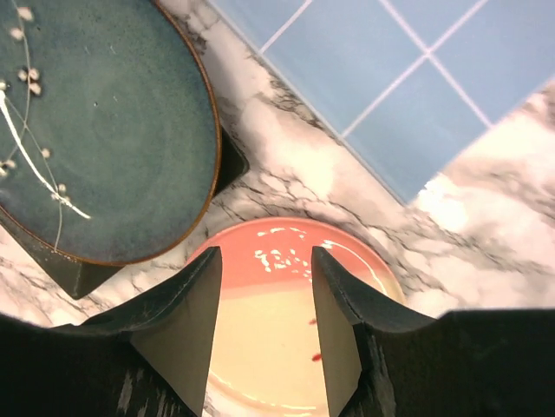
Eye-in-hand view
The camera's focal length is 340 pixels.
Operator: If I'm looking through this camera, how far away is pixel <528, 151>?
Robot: Approximately 24.4 centimeters.
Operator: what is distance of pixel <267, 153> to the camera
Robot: Approximately 26.8 centimeters.
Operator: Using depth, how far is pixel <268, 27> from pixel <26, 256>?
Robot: Approximately 31.0 centimeters.
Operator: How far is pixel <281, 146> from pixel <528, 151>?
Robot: Approximately 18.1 centimeters.
